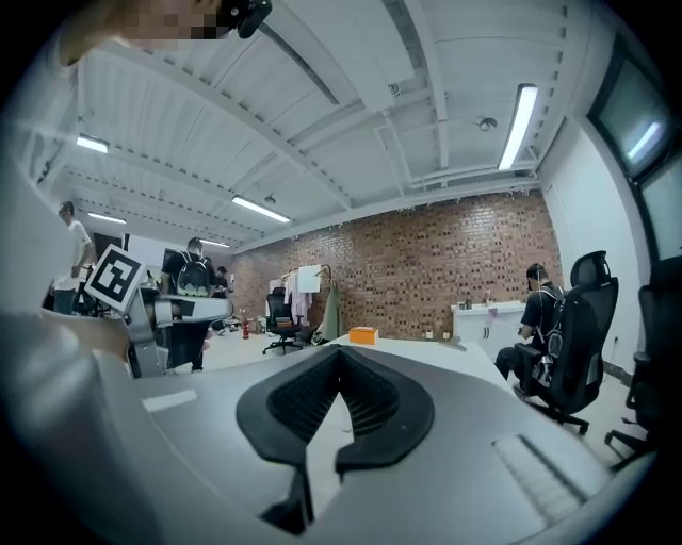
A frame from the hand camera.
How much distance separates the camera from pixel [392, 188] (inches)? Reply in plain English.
From the lens, pixel [392, 188] is about 105.9 in away.
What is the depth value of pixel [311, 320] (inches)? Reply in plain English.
Measured from the camera, pixel [311, 320] is 126.5 in away.
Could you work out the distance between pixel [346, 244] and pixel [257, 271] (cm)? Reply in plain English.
Pixel [346, 244] and pixel [257, 271] sit about 310.5 cm from each other.
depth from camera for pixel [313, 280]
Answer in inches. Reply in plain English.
The distance between the lens and pixel [313, 280] is 110.2 in.
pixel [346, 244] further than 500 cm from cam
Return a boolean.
False
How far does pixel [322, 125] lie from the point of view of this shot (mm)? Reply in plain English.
The camera is separated from pixel [322, 125] by 1488 mm.
